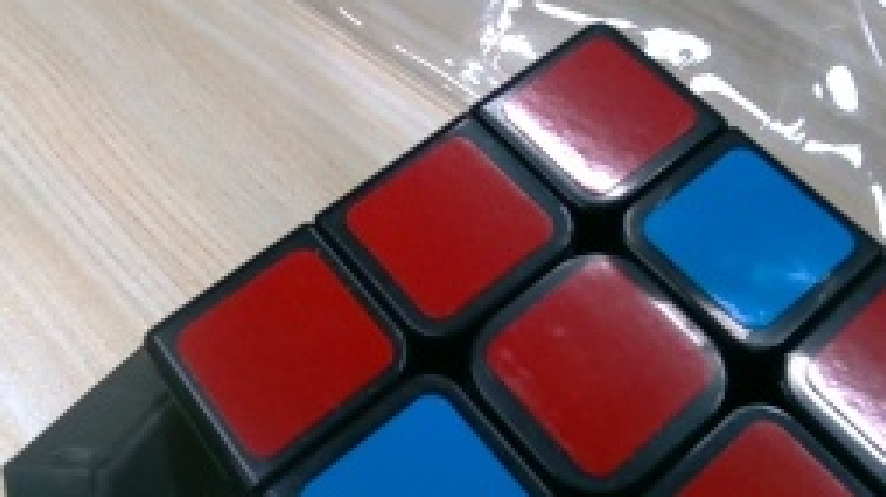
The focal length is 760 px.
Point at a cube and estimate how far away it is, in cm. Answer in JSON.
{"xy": [593, 372], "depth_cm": 5.6}
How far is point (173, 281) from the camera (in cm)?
15.2
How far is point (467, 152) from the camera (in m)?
0.065
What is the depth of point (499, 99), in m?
0.067
